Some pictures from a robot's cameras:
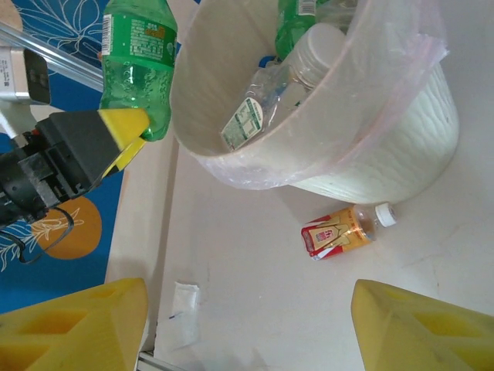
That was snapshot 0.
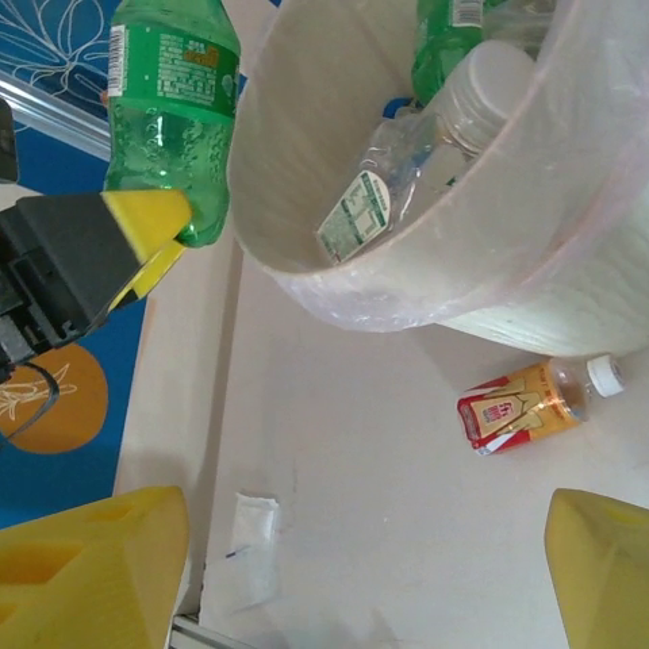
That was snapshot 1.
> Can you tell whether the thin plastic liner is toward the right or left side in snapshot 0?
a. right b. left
a.
